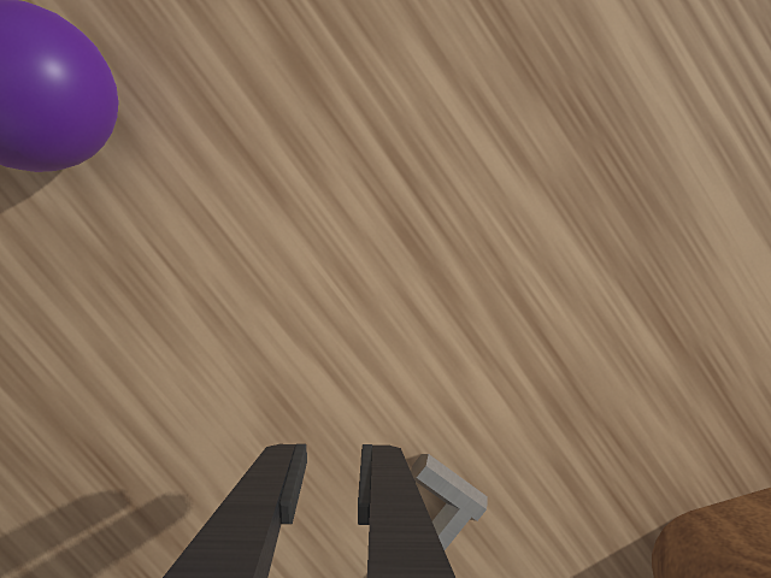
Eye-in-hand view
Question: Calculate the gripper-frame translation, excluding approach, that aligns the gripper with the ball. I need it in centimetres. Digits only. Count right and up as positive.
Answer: [-5.1, +7.3]

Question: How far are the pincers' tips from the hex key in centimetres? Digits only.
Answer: 4.3

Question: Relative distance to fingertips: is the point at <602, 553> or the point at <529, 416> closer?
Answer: point at <529, 416>

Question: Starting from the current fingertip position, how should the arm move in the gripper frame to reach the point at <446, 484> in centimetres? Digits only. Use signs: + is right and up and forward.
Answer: [+2.7, -2.4, +1.9]

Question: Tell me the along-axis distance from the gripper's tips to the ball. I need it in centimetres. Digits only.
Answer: 0.8

